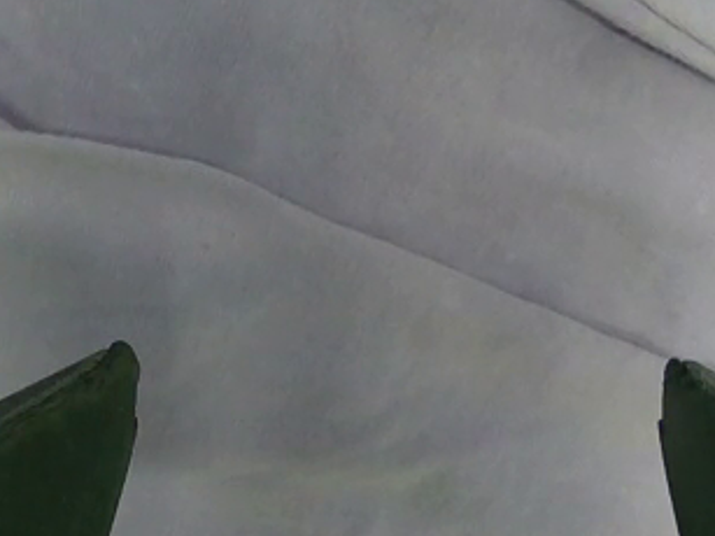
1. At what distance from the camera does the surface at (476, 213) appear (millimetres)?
194 millimeters.
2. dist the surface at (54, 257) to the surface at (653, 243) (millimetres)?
129 millimeters.
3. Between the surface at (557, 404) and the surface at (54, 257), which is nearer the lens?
The surface at (54, 257).
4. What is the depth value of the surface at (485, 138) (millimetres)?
189 millimeters.
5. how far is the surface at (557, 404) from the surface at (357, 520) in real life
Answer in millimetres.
54 millimeters.
